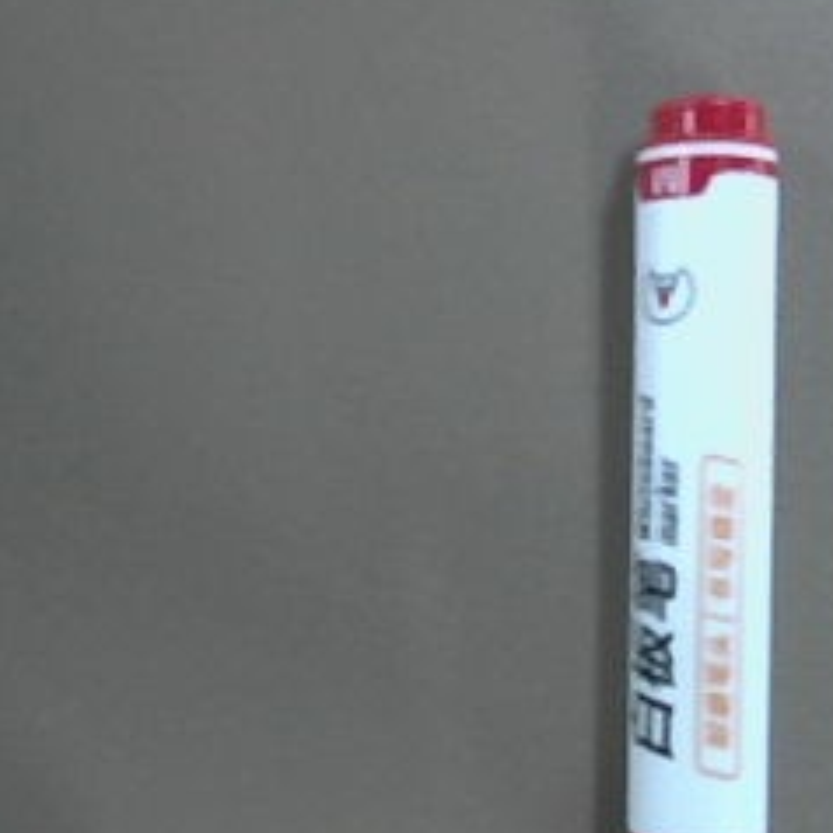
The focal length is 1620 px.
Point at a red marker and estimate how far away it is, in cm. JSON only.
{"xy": [708, 190], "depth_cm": 16.6}
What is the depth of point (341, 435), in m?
0.181
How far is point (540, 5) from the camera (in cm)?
18.3
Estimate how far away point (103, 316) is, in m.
0.181
